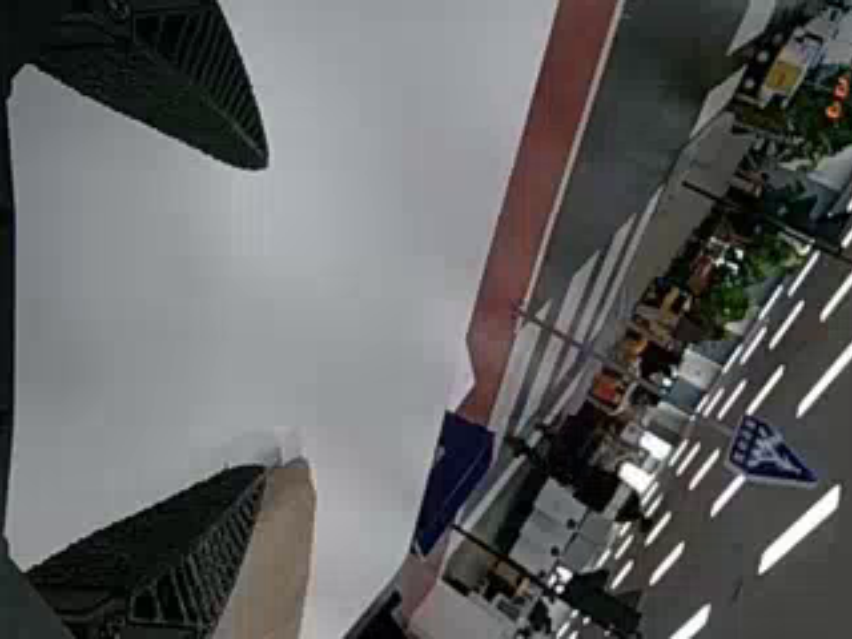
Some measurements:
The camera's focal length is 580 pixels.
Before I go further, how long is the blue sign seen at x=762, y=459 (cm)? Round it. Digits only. 50
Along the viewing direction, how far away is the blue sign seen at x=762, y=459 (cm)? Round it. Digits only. 322
